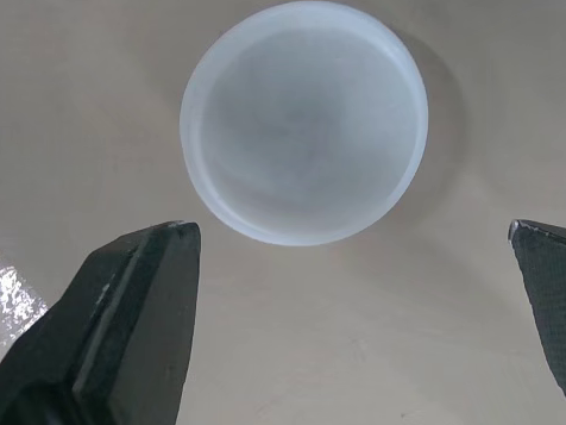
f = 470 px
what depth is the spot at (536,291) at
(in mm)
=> Close to 91 mm.
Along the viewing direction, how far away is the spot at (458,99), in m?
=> That's 0.148 m.
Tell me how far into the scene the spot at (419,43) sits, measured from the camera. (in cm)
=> It's about 15.0 cm away.
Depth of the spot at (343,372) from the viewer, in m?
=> I'd estimate 0.161 m.
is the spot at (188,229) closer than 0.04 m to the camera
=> No.
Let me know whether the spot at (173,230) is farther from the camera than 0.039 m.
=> Yes.
